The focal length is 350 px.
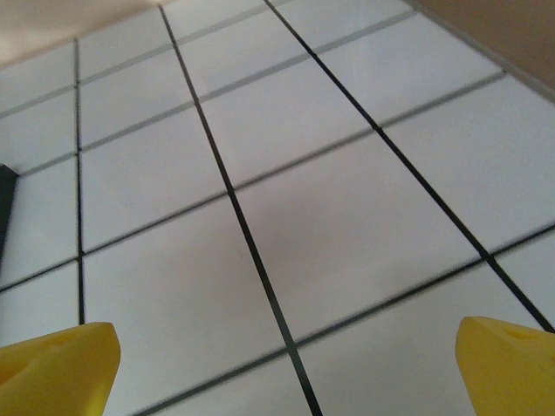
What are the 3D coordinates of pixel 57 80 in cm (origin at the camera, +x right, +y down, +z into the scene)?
(-21.6, -12.5, 33.6)

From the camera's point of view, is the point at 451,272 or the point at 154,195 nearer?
the point at 451,272

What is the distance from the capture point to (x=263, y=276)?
17.7cm

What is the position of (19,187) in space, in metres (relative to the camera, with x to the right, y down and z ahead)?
(-0.193, -0.015, 0.256)

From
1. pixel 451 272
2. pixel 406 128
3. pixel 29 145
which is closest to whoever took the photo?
pixel 451 272

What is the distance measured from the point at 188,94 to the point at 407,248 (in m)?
0.21

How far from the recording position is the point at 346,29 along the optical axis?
0.29 m

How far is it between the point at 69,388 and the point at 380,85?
0.24 m

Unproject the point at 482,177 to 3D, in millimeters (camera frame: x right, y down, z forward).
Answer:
(110, -16, 183)

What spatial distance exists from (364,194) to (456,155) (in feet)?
0.19

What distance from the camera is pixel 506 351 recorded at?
7.2 cm

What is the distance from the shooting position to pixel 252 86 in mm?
268

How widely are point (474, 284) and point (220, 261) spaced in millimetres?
124

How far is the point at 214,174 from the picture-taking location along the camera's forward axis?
223mm

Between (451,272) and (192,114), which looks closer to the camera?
(451,272)

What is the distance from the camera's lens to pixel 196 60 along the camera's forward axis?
0.31 metres

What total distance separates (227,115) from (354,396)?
7.78 inches

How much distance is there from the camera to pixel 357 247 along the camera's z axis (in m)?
0.18

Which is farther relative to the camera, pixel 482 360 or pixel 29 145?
pixel 29 145

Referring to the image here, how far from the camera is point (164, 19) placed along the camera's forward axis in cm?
36.4

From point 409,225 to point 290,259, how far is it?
0.210ft

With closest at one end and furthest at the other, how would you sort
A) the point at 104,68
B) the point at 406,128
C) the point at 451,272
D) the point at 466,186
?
the point at 451,272, the point at 466,186, the point at 406,128, the point at 104,68

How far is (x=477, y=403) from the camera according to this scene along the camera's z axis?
0.275ft
